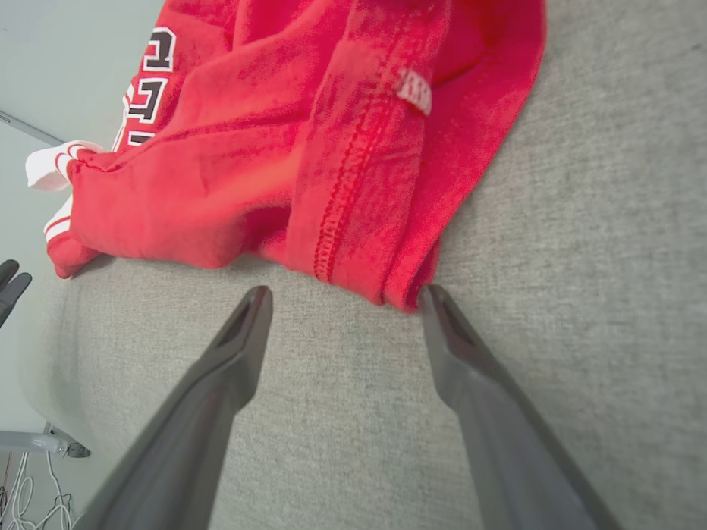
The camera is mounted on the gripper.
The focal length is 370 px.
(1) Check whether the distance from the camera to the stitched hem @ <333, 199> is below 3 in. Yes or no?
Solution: No.
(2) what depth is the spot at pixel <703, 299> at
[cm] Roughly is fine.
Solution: It's 7 cm away.
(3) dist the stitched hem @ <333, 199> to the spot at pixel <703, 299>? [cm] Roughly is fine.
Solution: approx 8 cm
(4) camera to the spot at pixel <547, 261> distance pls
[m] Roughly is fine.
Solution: 0.09 m.
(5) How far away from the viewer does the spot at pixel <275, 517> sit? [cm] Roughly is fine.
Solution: Close to 14 cm.
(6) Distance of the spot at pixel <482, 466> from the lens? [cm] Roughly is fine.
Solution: Looks like 7 cm.
